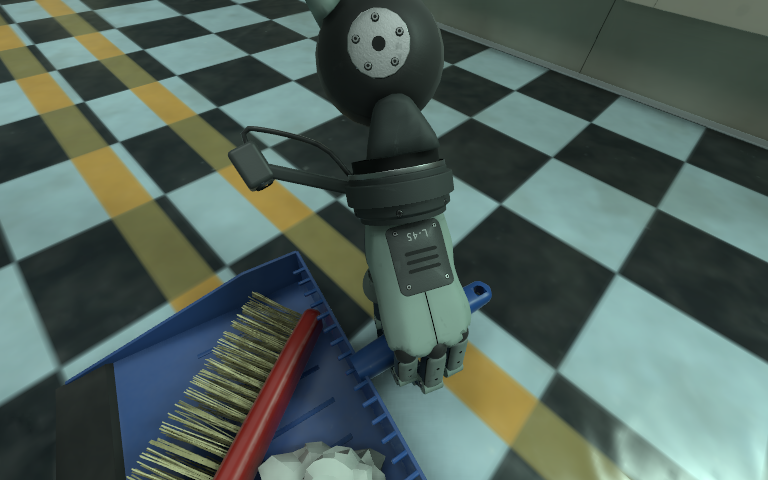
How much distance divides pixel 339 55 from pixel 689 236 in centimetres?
48.0

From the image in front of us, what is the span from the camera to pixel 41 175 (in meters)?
0.420

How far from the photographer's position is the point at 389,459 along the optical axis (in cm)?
24.3

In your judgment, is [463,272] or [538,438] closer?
[538,438]

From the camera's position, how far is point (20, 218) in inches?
14.69

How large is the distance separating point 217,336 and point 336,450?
5.82 inches

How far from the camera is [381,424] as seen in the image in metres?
0.253

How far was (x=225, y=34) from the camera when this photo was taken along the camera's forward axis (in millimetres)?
742

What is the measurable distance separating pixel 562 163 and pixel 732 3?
303 mm

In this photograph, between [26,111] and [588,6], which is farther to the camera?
[588,6]

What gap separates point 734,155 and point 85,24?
1.298 metres

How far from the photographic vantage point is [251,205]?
15.93 inches

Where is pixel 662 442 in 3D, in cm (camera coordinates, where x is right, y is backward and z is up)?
(22.0, -26.1, -16.0)

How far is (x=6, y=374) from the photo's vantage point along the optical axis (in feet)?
0.880

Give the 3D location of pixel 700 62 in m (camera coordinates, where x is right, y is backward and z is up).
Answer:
(0.529, -0.550, 0.296)

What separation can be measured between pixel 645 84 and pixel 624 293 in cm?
49.5

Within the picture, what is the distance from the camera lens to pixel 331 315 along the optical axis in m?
0.266

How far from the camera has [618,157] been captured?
511 mm

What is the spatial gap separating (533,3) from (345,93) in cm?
72.4

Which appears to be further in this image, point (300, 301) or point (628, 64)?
point (628, 64)

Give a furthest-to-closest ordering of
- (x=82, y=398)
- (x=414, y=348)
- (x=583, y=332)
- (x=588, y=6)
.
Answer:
(x=588, y=6) → (x=583, y=332) → (x=82, y=398) → (x=414, y=348)

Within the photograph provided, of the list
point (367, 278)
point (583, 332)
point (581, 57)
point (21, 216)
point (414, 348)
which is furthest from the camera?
point (581, 57)

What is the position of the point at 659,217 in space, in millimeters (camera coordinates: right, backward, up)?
(358, -428, 29)
